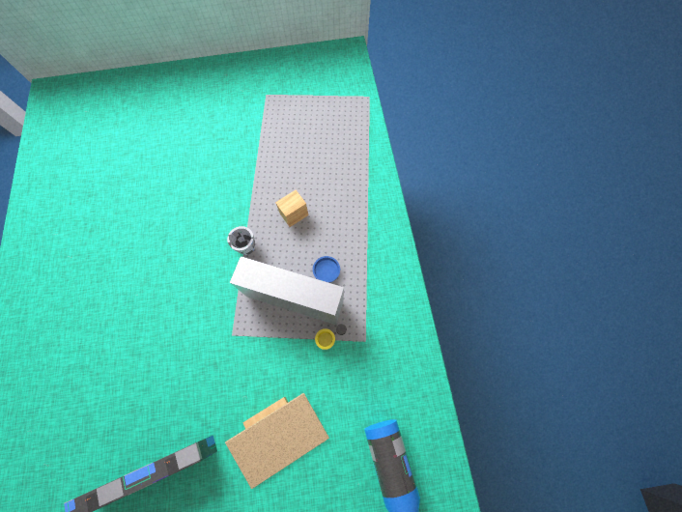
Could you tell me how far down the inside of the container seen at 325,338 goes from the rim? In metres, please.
around 0.016 metres
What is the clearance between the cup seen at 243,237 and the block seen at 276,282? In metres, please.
around 0.040 metres
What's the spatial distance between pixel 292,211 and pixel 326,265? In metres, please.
around 0.133 metres
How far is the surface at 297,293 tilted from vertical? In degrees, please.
around 90°
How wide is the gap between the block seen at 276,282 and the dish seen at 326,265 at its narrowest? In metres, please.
around 0.022 metres
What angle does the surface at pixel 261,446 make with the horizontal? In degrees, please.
around 18°
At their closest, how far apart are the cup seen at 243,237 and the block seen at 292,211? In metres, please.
around 0.074 metres
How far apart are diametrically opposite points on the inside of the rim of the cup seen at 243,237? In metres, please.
around 0.044 metres
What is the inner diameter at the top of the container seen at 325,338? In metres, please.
around 0.029 metres
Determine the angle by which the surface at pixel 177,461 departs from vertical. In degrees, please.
around 90°
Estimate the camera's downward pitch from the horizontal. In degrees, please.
around 71°
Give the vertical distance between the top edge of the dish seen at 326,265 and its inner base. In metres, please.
around 0.010 metres
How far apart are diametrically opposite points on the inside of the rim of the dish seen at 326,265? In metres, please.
around 0.051 metres
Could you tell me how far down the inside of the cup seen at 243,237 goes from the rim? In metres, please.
around 0.046 metres
